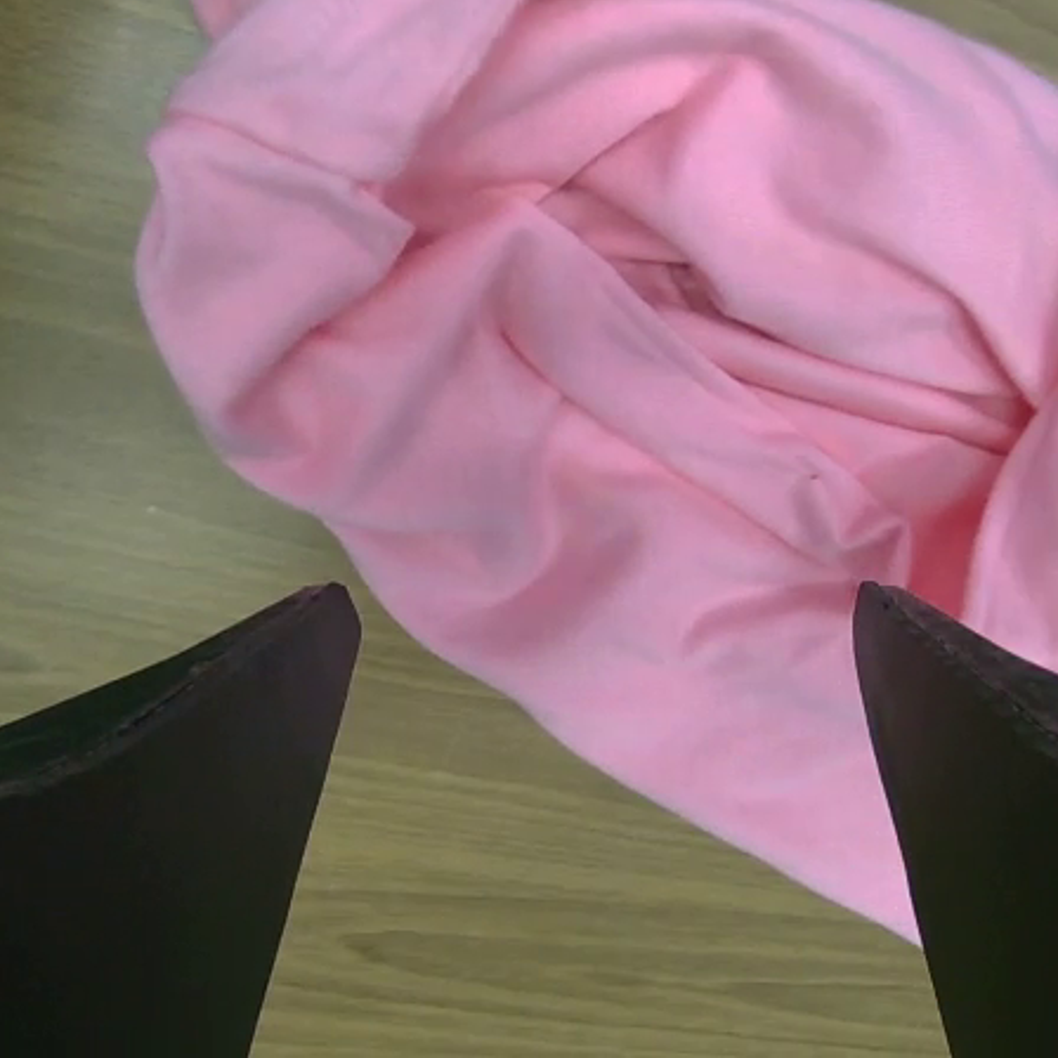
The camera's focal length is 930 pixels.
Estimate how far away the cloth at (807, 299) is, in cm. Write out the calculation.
True size ≈ 18.9 cm
Endpoints: (583, 754), (942, 28)
Size in pixels = √((942 - 583)² + (754 - 28)²) = 810 px
Distance from the camera = focal length × true size / size in pixels = 930 × 18.9 / 810 = 21.7 cm
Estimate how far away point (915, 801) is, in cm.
12.3
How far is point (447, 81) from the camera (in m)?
0.170
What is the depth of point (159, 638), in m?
0.221
